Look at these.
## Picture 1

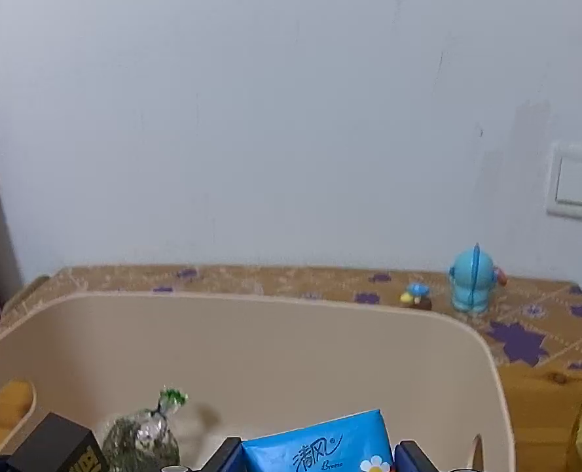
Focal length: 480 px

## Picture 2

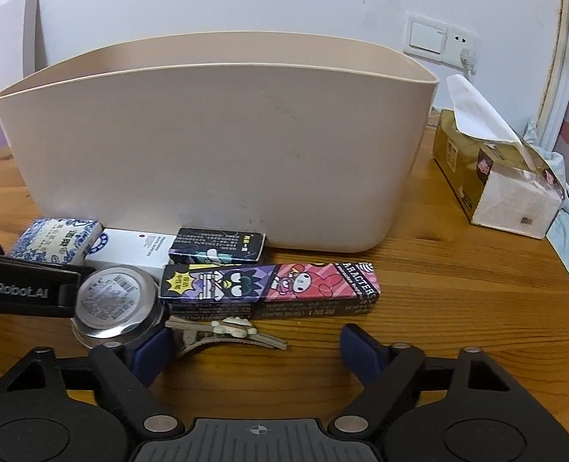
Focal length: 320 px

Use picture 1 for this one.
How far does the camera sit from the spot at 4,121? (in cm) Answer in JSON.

{"answer_cm": 64.4}

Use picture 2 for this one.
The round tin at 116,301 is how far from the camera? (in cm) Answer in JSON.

{"answer_cm": 14.5}

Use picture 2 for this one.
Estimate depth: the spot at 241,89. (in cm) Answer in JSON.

{"answer_cm": 13.0}

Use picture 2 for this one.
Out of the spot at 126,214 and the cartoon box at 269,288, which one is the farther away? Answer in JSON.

{"answer": "spot at 126,214"}

